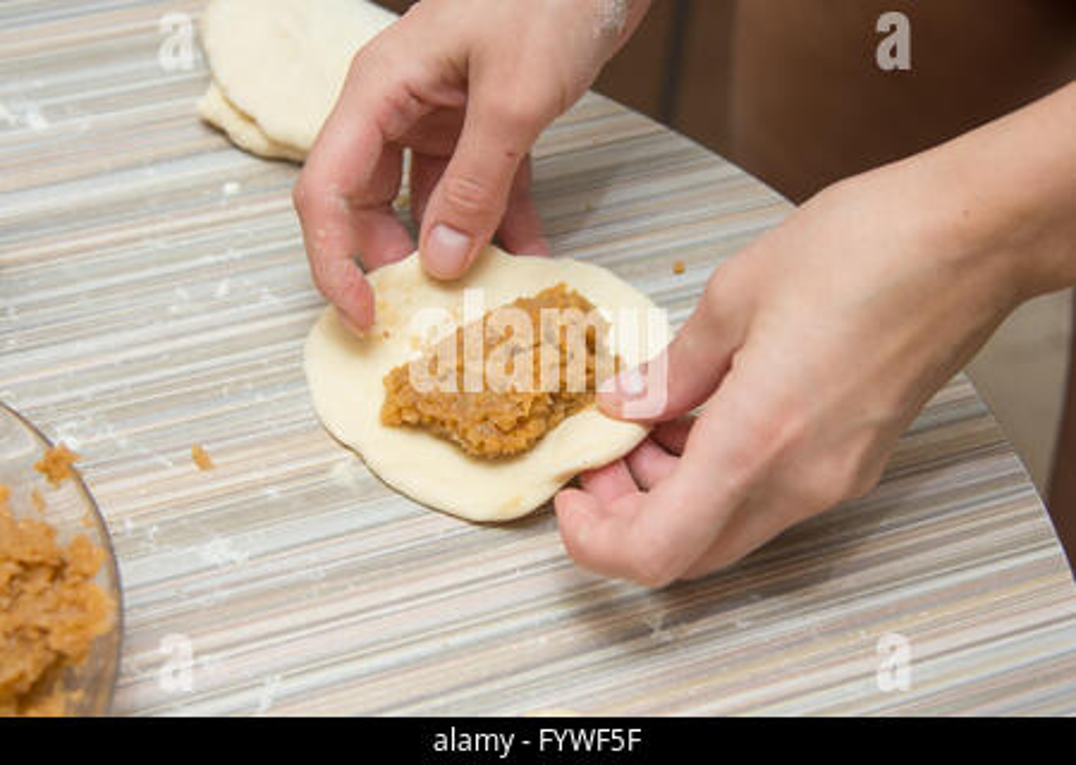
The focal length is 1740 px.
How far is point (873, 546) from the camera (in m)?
0.57
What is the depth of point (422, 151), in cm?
63.6
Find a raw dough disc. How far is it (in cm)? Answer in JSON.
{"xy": [436, 457], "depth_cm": 57.5}
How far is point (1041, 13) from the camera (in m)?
0.68
